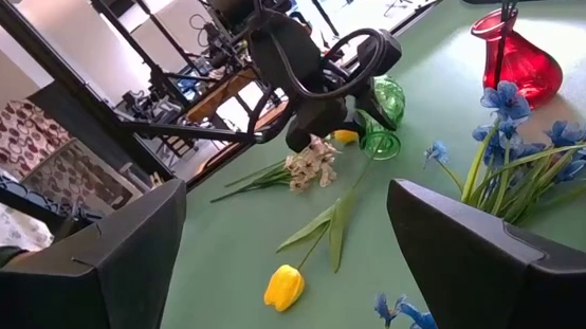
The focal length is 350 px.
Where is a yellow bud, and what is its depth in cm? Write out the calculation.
Location: (287, 282)
Endpoints: (275, 307), (294, 268)
Span in the image = √((294 − 275)² + (307 − 268)²) = 43 px
Physical span ≈ 4.4 cm
Depth = focal length × physical span / span in the image = 350 × 4.4 / 43 = 35.8 cm
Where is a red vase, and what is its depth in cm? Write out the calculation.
Location: (531, 68)
Endpoints: (478, 20), (543, 103)
Span in the image = √((543 − 478)² + (103 − 20)²) = 105 px
Physical span ≈ 10.9 cm
Depth = focal length × physical span / span in the image = 350 × 10.9 / 105 = 36.3 cm
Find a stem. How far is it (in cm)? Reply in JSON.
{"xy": [326, 226], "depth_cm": 42.8}
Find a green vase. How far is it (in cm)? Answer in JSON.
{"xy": [381, 143], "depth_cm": 46.0}
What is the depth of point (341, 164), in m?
0.516
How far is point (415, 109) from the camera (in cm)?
50.0
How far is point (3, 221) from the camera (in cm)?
264.3
